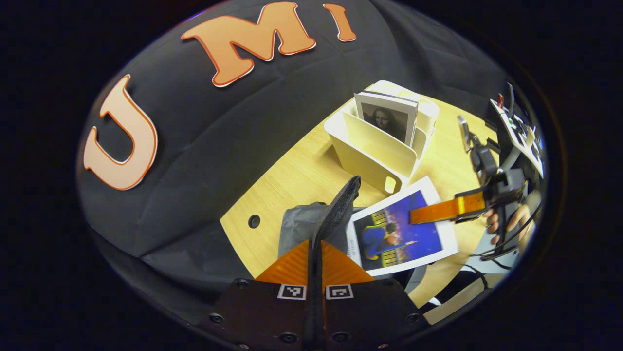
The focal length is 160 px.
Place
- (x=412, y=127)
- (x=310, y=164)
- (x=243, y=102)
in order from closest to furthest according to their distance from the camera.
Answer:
(x=412, y=127) → (x=243, y=102) → (x=310, y=164)

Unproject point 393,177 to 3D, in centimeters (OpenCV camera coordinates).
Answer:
(19.0, -0.6, 32.0)

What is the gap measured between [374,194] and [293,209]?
0.831ft

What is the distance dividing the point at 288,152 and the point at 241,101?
320mm

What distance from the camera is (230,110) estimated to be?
0.350 m

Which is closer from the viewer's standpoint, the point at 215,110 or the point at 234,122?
the point at 215,110

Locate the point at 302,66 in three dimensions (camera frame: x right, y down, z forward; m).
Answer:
(-0.027, -0.417, 0.378)

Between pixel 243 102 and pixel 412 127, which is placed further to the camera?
pixel 243 102

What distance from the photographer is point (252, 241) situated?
0.491m

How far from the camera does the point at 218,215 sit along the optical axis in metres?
0.562

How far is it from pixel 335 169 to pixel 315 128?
0.826 feet

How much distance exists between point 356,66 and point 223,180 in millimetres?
777

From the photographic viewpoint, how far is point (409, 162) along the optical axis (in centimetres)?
35.4

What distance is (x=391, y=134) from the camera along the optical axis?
1.202 ft

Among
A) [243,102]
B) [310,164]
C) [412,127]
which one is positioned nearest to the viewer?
[412,127]

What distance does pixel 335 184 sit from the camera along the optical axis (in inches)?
19.50

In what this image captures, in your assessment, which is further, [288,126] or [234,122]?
[288,126]

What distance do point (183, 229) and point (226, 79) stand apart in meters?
0.622

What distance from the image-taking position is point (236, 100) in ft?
1.116

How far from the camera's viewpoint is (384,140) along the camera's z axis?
362 mm

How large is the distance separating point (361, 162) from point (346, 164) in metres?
0.087

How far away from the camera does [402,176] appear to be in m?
0.416

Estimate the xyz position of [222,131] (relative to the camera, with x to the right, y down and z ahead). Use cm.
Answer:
(-25.1, -15.7, 37.7)
